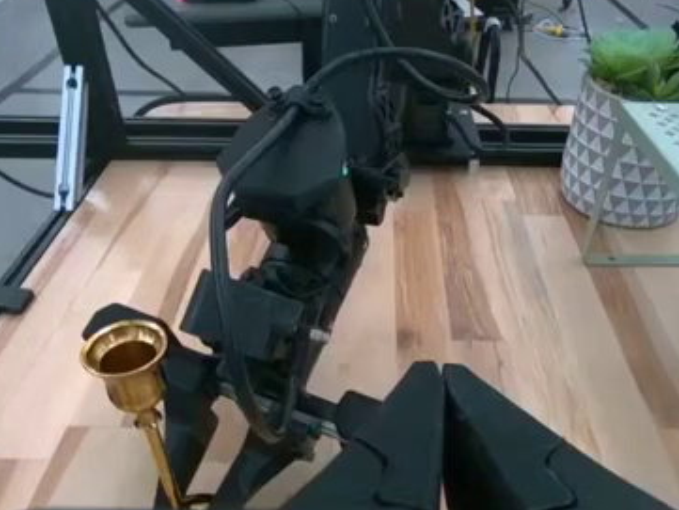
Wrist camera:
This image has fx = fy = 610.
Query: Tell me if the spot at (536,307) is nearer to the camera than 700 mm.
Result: yes
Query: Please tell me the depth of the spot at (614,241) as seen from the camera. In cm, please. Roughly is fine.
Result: 57
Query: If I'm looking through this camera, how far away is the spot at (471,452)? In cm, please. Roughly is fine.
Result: 8
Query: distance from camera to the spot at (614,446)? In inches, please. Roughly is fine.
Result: 15
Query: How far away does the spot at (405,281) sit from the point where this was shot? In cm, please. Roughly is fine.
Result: 53
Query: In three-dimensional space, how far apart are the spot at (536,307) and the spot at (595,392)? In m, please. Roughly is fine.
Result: 0.09
